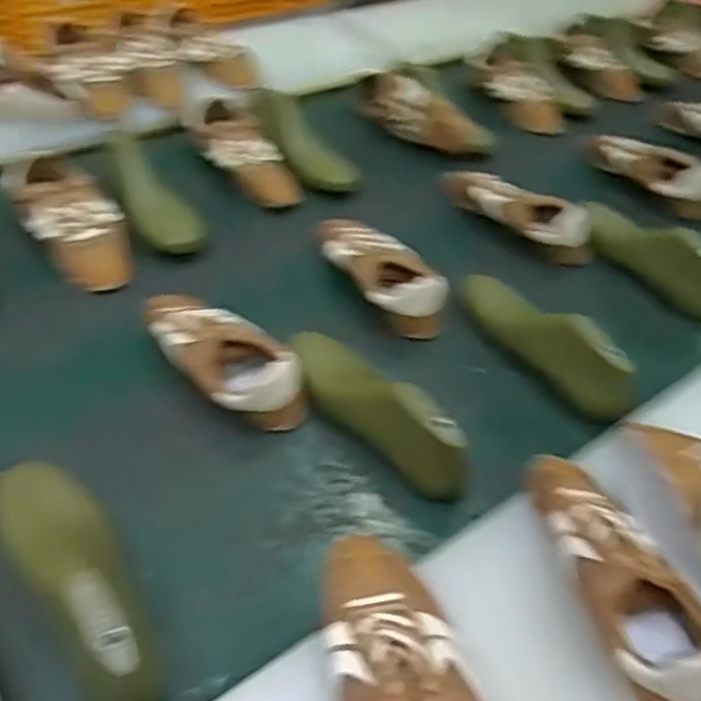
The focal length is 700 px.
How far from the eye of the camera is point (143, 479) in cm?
73.3

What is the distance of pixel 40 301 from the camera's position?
2.864ft

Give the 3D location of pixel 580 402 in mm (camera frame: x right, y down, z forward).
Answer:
(270, 61, 825)

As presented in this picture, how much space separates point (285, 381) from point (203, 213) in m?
0.41

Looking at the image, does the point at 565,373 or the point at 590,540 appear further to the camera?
the point at 565,373

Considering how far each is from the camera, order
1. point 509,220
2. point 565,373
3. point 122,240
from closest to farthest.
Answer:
point 565,373, point 122,240, point 509,220

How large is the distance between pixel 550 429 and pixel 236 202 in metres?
0.58

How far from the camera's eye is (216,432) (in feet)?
2.54

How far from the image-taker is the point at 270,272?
995mm

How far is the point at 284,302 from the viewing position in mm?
959

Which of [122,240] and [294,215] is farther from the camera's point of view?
[294,215]

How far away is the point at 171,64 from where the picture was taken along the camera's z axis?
1.20 meters

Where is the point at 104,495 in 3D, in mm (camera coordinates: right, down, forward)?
(-250, 147, 714)

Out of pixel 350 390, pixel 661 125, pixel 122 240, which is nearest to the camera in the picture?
pixel 350 390

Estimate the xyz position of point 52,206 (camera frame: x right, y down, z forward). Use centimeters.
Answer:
(-39.5, -19.0, 93.3)

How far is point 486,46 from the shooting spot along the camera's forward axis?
4.668 ft

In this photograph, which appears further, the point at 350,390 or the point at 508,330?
the point at 508,330

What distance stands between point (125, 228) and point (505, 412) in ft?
1.82

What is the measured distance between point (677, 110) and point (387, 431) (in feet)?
3.10

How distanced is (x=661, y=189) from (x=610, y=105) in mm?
327

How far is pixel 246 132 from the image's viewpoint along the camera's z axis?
3.593ft

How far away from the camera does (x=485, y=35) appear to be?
146.1 centimetres
